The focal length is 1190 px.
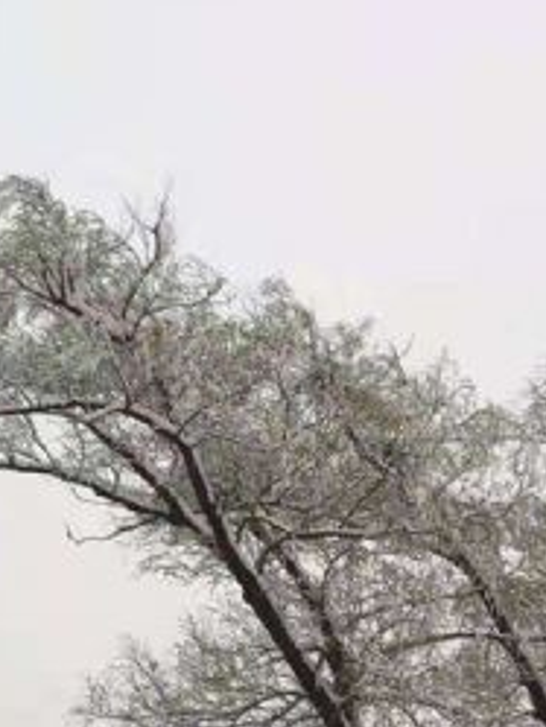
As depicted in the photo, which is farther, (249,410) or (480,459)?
(480,459)

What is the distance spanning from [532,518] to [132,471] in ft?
11.1

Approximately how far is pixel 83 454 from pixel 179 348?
3.64 ft

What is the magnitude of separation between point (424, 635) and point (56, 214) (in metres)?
4.00

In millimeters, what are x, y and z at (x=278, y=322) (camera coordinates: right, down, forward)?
(46, -273, 8487)

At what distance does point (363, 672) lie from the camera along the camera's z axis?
8.19m

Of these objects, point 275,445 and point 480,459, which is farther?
point 480,459

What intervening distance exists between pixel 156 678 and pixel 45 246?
3716 millimetres

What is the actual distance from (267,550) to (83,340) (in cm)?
210

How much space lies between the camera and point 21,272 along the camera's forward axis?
6578 mm

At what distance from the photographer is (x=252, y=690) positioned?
28.0 feet

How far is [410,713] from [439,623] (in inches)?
29.7

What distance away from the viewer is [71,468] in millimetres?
7488

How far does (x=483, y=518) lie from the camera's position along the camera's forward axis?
28.8ft

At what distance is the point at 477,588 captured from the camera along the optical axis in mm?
8606

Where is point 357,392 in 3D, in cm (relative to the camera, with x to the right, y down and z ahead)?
(57, 20, 803)

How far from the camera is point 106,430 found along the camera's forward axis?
283 inches

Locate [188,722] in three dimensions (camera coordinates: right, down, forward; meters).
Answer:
(-0.62, 2.59, 8.40)

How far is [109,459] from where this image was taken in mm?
7741

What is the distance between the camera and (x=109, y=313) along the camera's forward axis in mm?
6664
